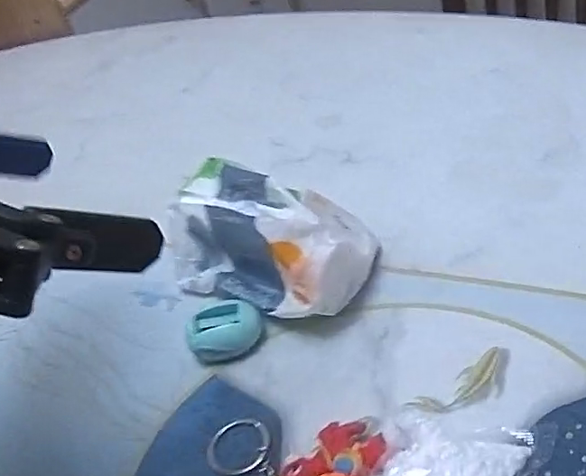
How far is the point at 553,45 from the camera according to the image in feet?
1.614

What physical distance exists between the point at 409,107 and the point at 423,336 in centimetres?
20.4

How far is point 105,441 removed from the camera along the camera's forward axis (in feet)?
1.055

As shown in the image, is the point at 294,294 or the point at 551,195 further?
the point at 551,195

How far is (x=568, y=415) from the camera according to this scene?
26.7 centimetres

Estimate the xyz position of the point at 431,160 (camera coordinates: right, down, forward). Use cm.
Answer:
(8.5, -5.0, 41.6)

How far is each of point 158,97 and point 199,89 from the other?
0.130ft

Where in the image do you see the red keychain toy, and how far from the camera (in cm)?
(332, 474), 26.2 cm

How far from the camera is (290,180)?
435 mm

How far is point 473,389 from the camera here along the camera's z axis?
0.948 feet

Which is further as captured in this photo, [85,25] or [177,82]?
[85,25]

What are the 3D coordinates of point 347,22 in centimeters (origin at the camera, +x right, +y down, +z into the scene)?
(4.3, -19.7, 58.9)

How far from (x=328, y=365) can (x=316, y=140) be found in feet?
0.625

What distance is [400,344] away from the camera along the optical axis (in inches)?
12.53

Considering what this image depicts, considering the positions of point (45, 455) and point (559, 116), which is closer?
point (45, 455)

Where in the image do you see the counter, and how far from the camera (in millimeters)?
(513,131), 420 millimeters

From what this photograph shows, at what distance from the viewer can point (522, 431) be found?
267mm

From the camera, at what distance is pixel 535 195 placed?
0.371m

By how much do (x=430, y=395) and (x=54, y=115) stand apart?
1.561 feet
